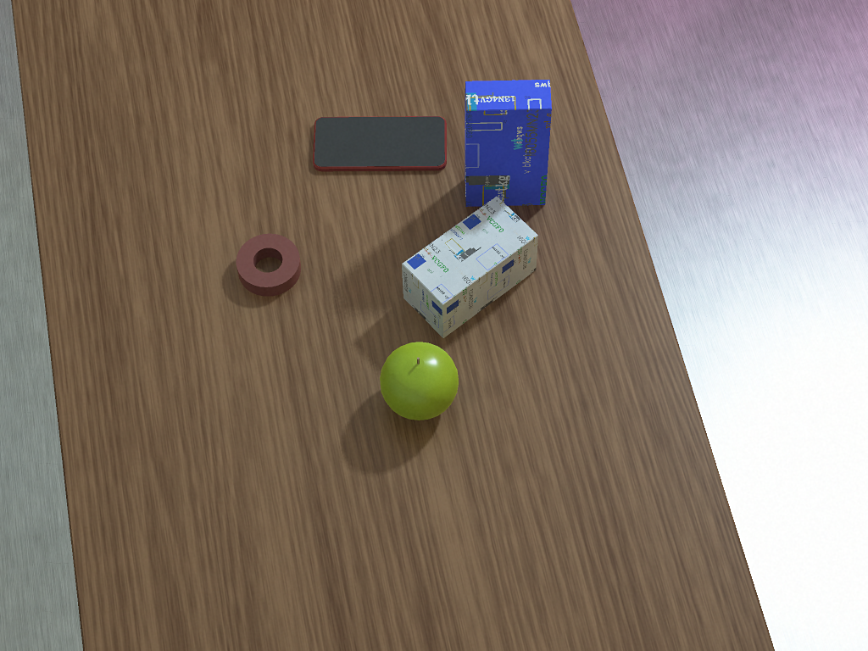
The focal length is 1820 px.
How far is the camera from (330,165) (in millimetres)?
2066

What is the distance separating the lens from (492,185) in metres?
2.009

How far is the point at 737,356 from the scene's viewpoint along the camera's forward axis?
2799 mm

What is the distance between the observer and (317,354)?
6.400ft

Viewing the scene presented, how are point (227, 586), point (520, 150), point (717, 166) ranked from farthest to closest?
point (717, 166)
point (520, 150)
point (227, 586)

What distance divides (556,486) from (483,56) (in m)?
0.565

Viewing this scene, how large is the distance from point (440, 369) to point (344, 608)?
0.260 m

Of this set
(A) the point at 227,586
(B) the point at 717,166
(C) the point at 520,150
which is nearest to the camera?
(A) the point at 227,586

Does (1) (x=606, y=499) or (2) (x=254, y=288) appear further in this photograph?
(2) (x=254, y=288)

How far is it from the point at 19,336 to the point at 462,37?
1016 mm

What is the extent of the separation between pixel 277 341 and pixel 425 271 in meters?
0.180

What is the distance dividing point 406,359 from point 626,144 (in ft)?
4.070

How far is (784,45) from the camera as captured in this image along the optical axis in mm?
3107

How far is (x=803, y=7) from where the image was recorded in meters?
3.149

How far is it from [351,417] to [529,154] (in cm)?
34.1

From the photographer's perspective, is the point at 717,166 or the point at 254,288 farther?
the point at 717,166

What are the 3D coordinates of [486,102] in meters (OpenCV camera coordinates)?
(0.054, -0.231, 1.897)

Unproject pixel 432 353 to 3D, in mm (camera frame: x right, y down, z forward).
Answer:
(-1, 29, 1867)

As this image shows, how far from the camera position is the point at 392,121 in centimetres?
209.7

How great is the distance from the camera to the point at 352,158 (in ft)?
6.796

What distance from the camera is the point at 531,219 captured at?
2.036 meters

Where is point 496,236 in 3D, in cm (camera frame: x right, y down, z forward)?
(6.6, -9.5, 194.0)

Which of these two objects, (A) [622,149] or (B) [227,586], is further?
(A) [622,149]
